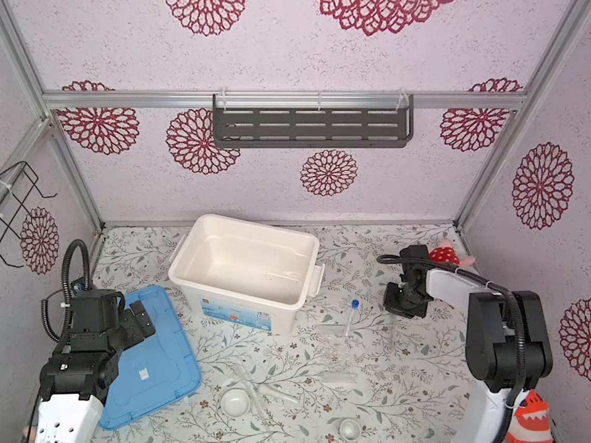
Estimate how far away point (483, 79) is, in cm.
93.0
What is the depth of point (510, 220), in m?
1.05
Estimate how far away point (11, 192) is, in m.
0.80
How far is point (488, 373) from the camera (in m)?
0.54
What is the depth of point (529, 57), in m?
0.89
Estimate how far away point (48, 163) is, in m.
1.03
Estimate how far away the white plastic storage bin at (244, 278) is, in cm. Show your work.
Real size ≈ 28.0 cm
Opposite edges: (236, 332), (253, 225)
Size in pixels = √((253 - 236)² + (332 - 225)²) = 108 px
Focal length ≈ 380 px
Distance = focal length × real size / size in pixels = 380 × 28.0 / 108 = 98.5 cm
